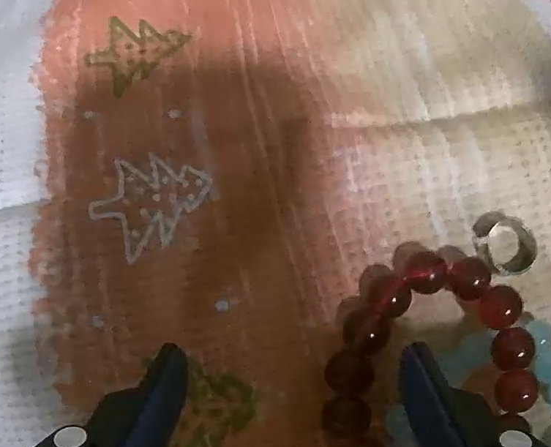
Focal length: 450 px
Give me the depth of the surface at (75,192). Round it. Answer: ~14 cm.
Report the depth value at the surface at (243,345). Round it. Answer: ~13 cm.
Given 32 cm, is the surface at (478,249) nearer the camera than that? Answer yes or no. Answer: Yes.
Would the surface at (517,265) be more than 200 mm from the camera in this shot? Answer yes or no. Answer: No.
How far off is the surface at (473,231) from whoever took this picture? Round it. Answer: ~14 cm.
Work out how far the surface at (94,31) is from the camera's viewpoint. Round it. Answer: ~17 cm.
